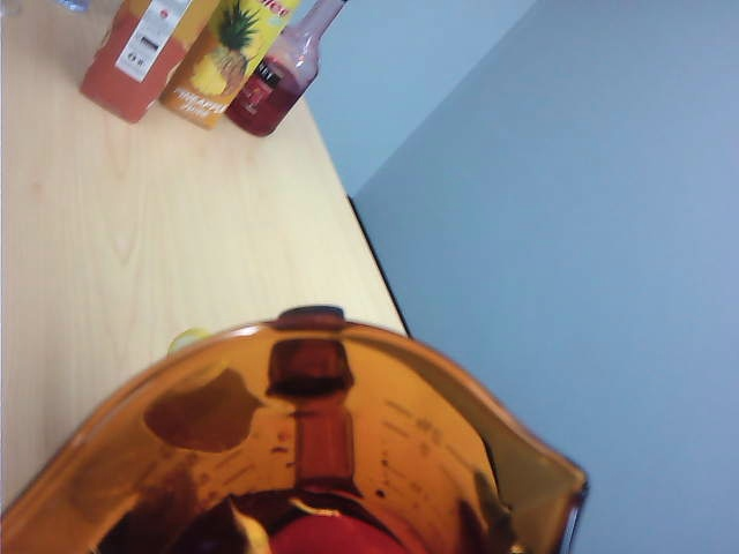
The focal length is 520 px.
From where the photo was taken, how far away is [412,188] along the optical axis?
2.506 m

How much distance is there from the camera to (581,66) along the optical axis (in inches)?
79.74

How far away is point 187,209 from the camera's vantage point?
1.902ft

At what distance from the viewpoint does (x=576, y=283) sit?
1788 millimetres

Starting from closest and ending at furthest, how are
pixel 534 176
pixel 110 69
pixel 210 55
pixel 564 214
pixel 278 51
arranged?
pixel 110 69 → pixel 210 55 → pixel 278 51 → pixel 564 214 → pixel 534 176

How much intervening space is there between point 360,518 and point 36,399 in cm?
32.9

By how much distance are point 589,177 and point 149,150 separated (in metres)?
1.638

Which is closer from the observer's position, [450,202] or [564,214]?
[564,214]

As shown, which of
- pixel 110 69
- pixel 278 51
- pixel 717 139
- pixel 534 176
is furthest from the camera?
pixel 534 176

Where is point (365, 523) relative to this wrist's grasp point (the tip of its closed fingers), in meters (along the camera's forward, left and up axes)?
(0.003, -0.007, -0.009)

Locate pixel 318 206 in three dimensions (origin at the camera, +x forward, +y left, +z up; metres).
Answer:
(0.801, 0.089, 0.106)

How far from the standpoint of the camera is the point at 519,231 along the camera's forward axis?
6.612ft

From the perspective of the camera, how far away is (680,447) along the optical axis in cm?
143.2

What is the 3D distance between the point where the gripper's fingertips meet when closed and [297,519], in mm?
10

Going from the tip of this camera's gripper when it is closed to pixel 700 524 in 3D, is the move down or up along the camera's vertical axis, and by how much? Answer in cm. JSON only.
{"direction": "down", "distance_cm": 60.5}

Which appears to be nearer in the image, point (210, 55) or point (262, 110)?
point (210, 55)

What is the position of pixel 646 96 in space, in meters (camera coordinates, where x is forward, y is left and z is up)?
(1.806, -0.923, 0.613)

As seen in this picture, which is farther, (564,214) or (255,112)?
(564,214)

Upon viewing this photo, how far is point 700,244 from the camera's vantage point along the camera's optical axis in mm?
1547

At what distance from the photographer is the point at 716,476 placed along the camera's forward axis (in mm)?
1353

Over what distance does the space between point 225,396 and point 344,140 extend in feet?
8.318

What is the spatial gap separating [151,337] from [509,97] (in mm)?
2110

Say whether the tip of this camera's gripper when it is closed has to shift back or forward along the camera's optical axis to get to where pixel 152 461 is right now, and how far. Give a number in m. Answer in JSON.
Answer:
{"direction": "back", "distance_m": 0.023}

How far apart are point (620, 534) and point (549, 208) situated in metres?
1.087

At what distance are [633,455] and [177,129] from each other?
1.479m

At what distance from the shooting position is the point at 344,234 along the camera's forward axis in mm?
802

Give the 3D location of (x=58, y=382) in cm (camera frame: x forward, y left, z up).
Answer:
(36.0, 21.7, -7.3)
